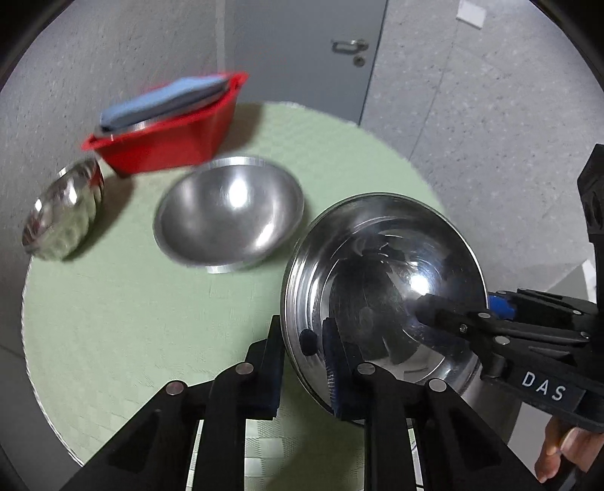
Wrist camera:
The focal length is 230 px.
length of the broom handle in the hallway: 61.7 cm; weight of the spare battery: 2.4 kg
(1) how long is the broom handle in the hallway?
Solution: the broom handle is 61.7 cm long.
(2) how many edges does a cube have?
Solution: 12 edges
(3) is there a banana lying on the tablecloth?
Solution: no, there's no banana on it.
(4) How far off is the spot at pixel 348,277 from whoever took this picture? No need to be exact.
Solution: 16 centimetres
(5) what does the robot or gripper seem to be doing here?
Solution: picking up or moving a metal bowl
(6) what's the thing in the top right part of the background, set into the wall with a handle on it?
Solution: a grey door
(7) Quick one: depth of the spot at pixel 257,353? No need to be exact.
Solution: 9 centimetres
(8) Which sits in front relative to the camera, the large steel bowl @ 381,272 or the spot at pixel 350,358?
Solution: the spot at pixel 350,358
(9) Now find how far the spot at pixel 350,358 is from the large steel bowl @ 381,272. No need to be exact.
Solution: 9 centimetres
